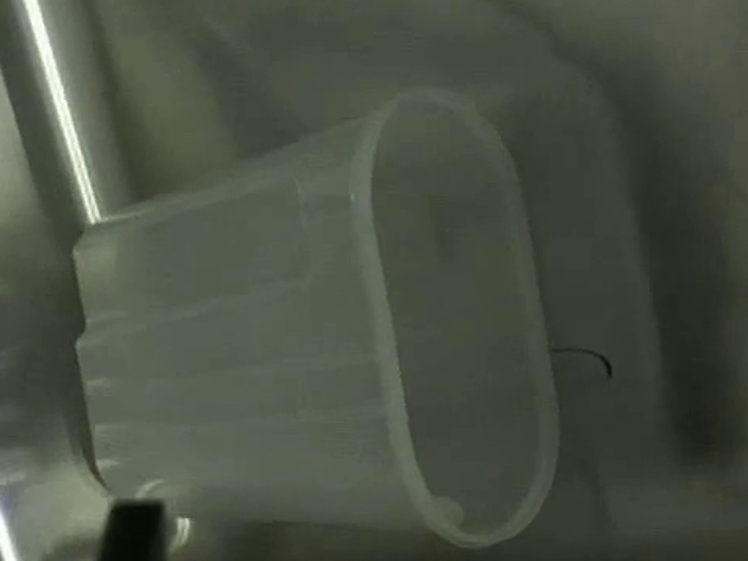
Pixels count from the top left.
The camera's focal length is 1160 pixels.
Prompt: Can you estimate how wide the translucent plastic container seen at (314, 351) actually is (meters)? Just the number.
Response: 0.149

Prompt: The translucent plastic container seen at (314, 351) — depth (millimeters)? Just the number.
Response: 448

